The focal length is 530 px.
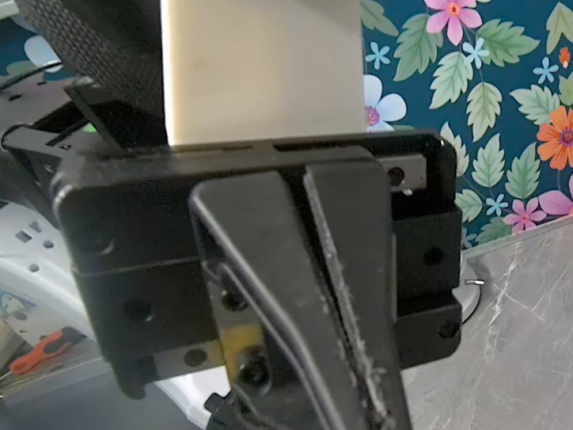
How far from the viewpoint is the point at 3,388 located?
85.9 centimetres

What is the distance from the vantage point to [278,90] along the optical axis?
0.151 m

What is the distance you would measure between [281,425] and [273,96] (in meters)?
0.078

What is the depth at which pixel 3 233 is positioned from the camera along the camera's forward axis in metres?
0.424

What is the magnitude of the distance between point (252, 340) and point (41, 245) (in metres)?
0.305

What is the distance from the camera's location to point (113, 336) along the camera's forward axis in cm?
16.0

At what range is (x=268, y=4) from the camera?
136mm

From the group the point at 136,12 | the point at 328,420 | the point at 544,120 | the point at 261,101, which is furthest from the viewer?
the point at 544,120

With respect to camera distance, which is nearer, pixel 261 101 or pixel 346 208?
pixel 346 208

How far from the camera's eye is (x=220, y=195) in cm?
13.6

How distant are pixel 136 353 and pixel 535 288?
52.0cm

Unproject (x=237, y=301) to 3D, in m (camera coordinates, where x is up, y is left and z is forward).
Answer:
(-0.020, 0.011, 0.144)

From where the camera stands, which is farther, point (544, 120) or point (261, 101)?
point (544, 120)

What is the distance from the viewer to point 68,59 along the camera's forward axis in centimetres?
21.5

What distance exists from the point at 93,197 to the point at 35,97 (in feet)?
0.697

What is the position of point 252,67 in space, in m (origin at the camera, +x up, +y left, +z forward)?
(0.033, 0.006, 0.147)

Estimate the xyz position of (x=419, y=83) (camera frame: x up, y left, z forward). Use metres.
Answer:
(0.150, -0.158, 0.658)

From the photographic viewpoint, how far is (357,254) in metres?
0.121

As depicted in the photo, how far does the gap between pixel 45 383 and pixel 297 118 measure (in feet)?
2.524

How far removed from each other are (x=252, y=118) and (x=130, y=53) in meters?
0.066

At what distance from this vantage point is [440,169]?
16.6cm

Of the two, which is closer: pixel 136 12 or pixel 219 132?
pixel 219 132

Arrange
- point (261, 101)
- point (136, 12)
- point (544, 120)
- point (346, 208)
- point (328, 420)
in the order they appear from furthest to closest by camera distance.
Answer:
point (544, 120) → point (136, 12) → point (261, 101) → point (346, 208) → point (328, 420)
